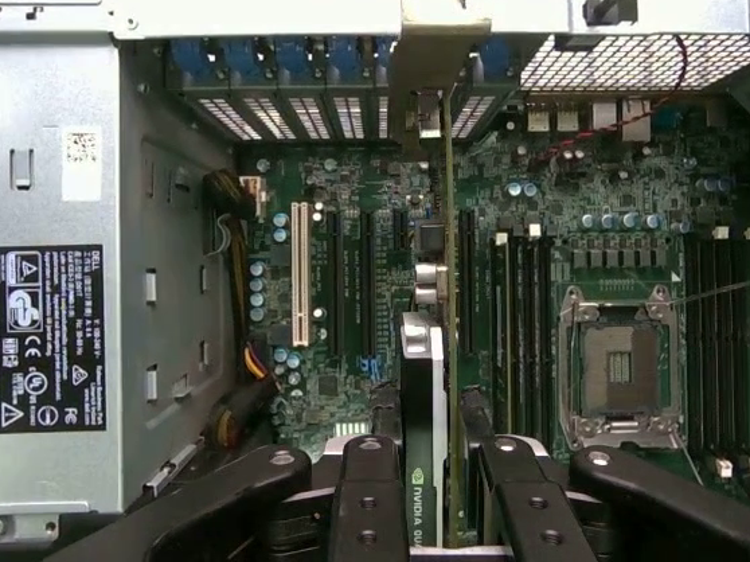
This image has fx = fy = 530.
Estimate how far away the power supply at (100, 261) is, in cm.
18.3
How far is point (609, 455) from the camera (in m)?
0.102
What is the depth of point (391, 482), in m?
0.091
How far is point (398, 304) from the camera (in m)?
0.327
